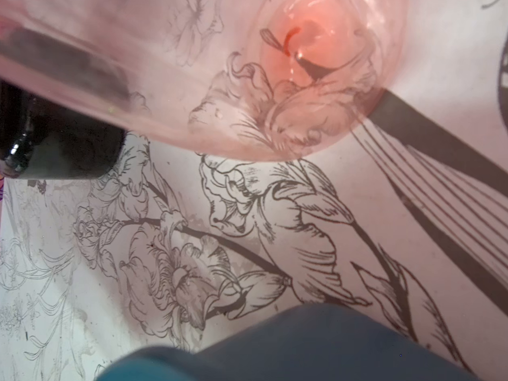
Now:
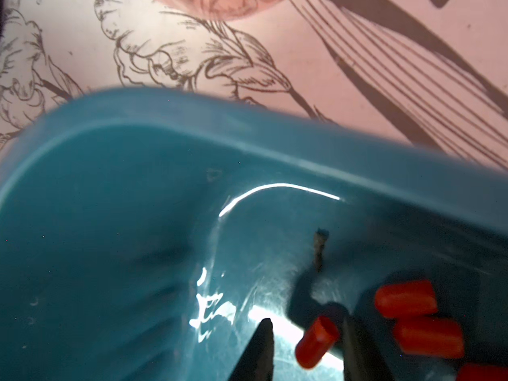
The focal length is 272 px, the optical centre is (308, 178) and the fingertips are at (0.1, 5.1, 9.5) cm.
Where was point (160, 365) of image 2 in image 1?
out of view
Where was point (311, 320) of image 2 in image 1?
out of view
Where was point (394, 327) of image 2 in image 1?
out of view
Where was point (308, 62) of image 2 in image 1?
[372, 198]
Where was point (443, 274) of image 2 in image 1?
out of view
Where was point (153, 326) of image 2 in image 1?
out of view
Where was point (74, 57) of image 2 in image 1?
[170, 166]
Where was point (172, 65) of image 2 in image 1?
[244, 183]
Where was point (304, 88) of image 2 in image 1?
[367, 223]
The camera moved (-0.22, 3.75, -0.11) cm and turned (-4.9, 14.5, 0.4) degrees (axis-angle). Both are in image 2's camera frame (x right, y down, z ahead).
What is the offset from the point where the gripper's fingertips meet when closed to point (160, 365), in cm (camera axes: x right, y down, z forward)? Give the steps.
In image 1: out of view, so can't triangulate
Depth ≈ 11.2 cm
Right of the camera ≈ -6.1 cm
Down from the camera ≈ 7.2 cm
From the fingertips = (right, down, depth) - fingertips = (-6.1, 7.2, 11.2) - (0.1, 5.1, 9.5) = (-6.2, 2.1, 1.7) cm
Between the fingers? no
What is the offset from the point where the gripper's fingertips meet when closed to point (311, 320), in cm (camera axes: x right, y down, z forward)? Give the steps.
In image 1: out of view, so can't triangulate
Depth ≈ 10.1 cm
Right of the camera ≈ 0.1 cm
Down from the camera ≈ 4.9 cm
From the fingertips = (right, down, depth) - fingertips = (0.1, 4.9, 10.1) - (0.1, 5.1, 9.5) = (0.0, -0.2, 0.6) cm
Between the fingers? maybe
